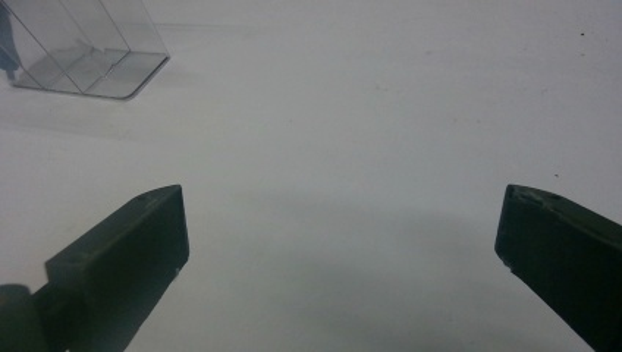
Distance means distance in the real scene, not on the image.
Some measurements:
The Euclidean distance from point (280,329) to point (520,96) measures 18.2 centimeters.
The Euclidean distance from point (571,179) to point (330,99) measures 13.3 centimeters.
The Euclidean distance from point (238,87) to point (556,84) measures 20.0 centimeters.
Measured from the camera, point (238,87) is 22.3 centimeters away.
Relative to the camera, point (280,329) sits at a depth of 12.3 centimeters.
